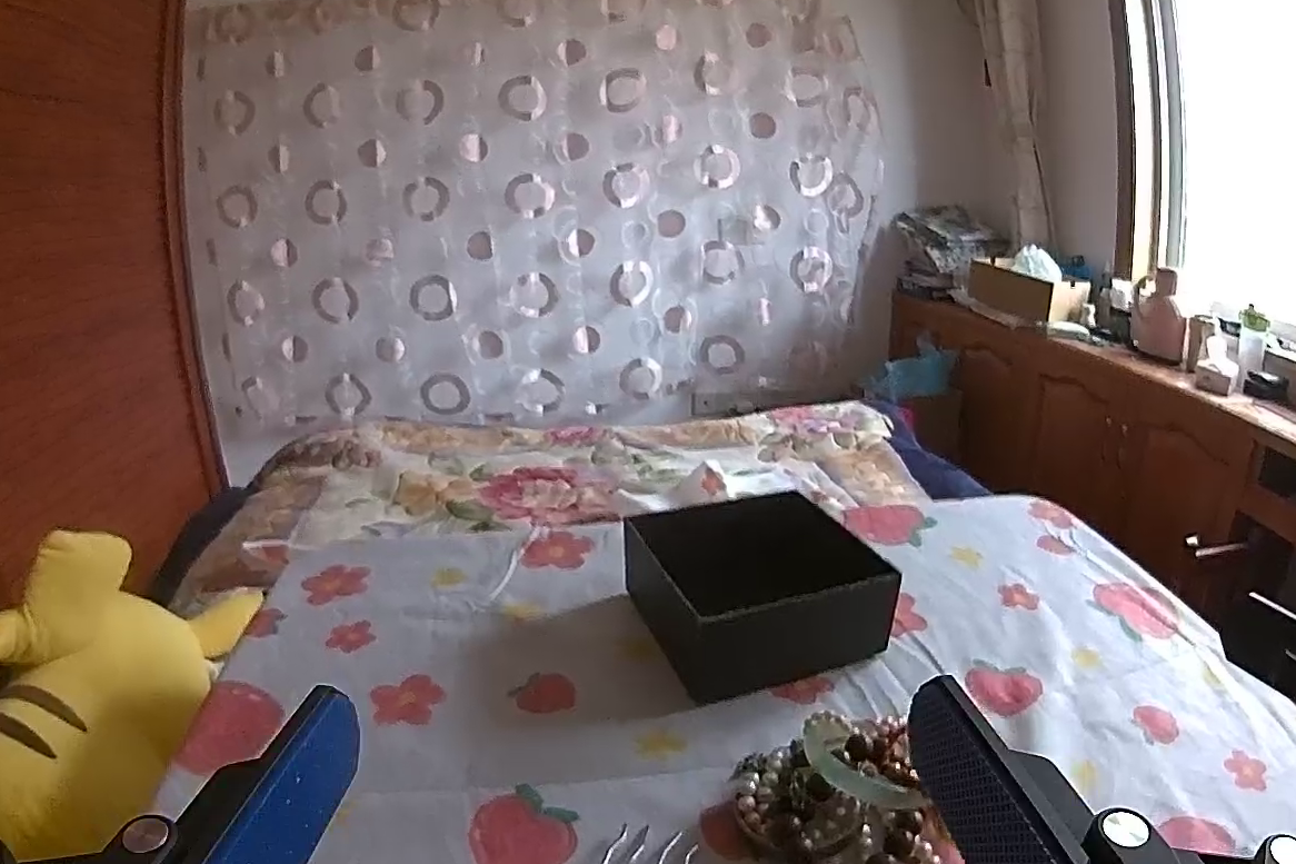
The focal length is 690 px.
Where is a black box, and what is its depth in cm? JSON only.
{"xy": [780, 569], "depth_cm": 46.9}
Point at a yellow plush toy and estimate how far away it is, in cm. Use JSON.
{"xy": [126, 649], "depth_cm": 52.9}
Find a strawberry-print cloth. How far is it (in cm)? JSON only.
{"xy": [527, 720], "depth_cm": 34.9}
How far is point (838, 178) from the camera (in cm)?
208.6
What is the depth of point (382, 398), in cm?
215.9
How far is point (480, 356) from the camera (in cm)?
216.3
